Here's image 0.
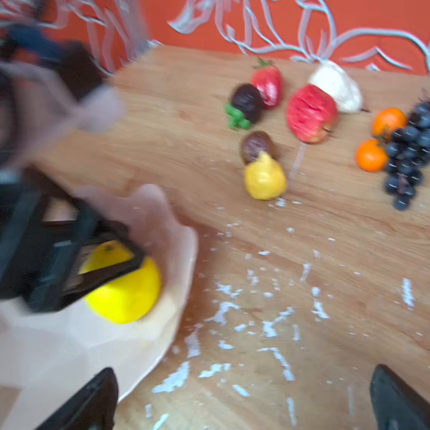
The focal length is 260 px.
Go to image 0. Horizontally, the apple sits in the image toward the right.
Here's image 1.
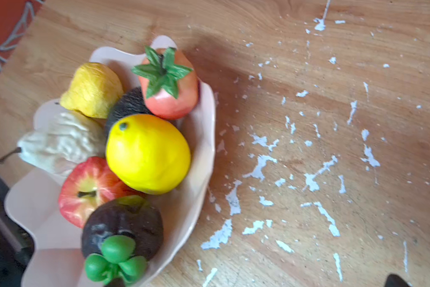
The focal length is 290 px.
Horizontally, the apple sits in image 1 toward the left.
